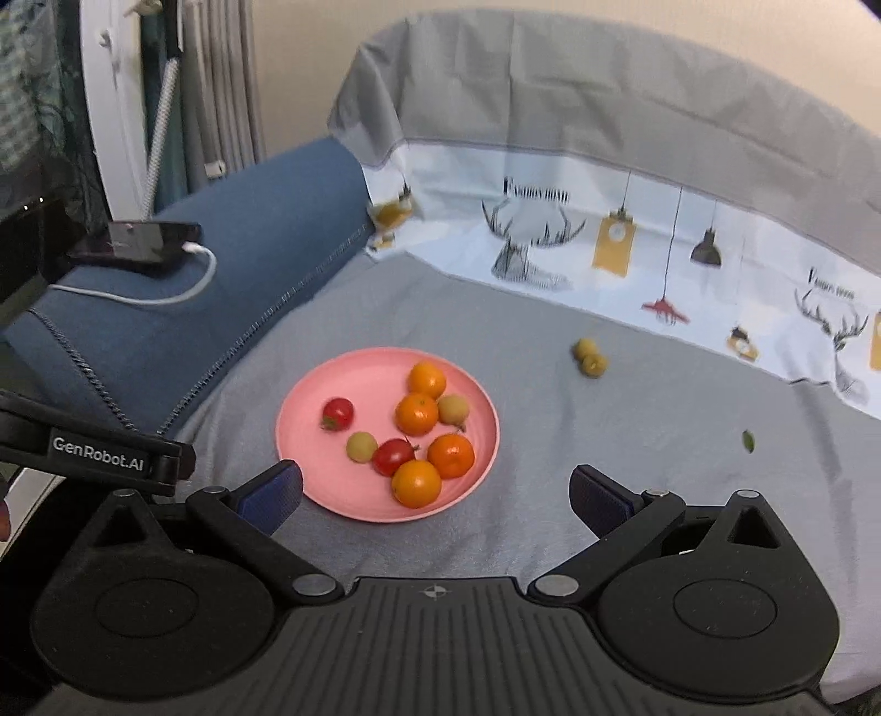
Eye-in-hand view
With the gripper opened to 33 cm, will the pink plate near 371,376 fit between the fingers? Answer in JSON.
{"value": true}

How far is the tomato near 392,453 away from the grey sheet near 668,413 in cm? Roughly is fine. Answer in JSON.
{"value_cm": 30}

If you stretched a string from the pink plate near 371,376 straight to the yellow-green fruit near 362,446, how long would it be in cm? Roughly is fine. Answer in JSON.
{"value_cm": 10}

